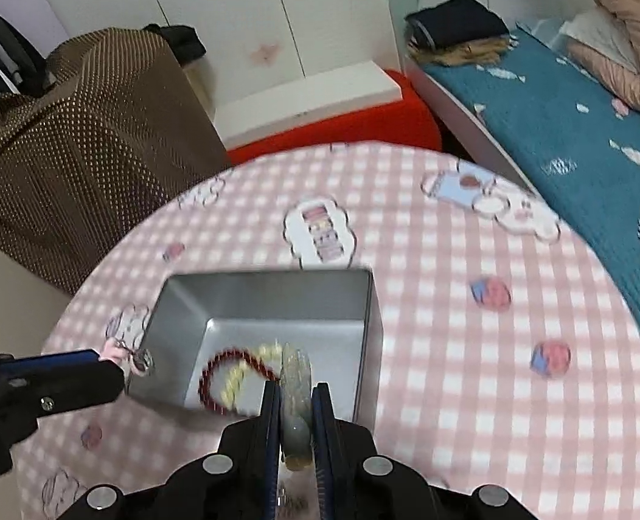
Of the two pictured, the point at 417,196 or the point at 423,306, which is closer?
the point at 423,306

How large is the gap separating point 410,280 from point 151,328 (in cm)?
18.9

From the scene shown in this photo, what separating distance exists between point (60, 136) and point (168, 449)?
62.2 cm

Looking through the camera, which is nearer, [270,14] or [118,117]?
[118,117]

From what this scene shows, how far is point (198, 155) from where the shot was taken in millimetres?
938

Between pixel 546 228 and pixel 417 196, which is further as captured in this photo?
pixel 417 196

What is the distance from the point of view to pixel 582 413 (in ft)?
0.601

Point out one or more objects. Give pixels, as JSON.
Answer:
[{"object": "pale green bangle", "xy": [297, 409]}]

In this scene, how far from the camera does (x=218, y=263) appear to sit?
34.0 cm

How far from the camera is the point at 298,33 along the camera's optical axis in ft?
3.878

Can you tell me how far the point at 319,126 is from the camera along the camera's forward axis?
1.114 m

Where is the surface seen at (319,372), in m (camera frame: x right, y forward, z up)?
(0.000, 0.248, -0.076)

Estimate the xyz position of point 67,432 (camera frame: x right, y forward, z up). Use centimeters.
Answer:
(-22.9, 25.8, -15.2)

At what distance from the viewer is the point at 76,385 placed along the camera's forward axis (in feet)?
0.364

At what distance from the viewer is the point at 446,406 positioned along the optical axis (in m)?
0.214

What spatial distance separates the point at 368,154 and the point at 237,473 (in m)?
0.359

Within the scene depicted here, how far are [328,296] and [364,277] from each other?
0.118ft

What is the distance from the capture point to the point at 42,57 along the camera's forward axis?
906 millimetres
